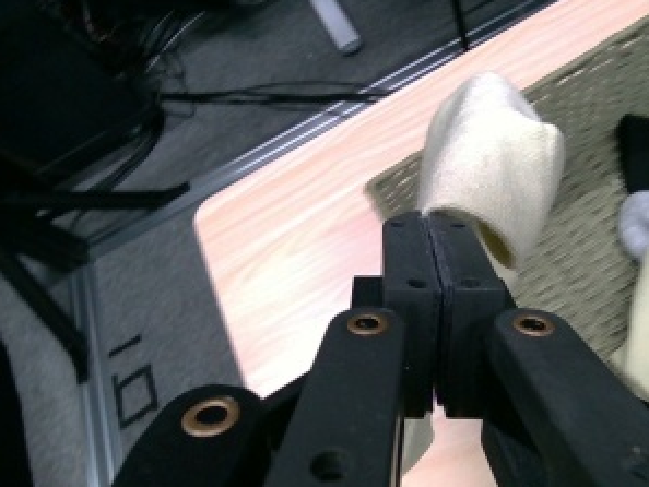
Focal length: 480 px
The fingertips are 0.28m off the table.
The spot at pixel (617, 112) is 0.04m above the table.
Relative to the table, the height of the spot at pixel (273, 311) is 0.00m.
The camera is 0.38m above the table.
